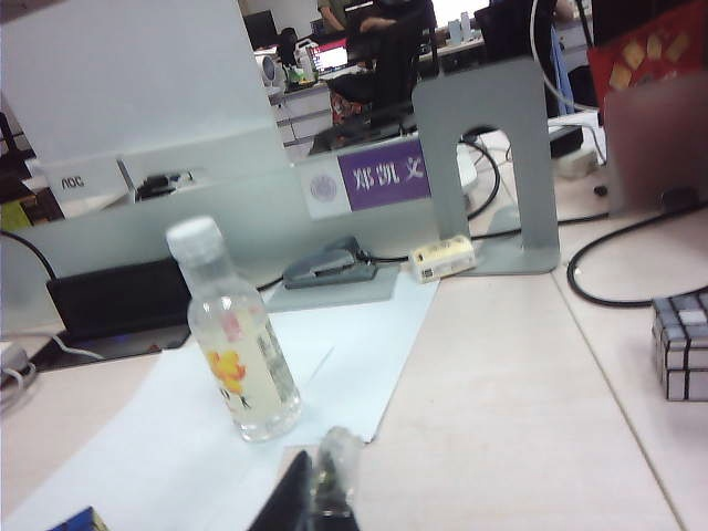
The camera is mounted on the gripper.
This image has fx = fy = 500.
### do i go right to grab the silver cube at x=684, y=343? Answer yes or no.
Yes

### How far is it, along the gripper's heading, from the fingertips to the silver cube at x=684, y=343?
I'd say 223 mm.

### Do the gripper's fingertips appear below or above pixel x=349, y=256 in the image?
In the image, the gripper's fingertips are below pixel x=349, y=256.

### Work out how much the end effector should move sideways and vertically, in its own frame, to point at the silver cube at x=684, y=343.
Move 237 mm right and 157 mm down.

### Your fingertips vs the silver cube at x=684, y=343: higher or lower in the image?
The fingertips are lower in the image.

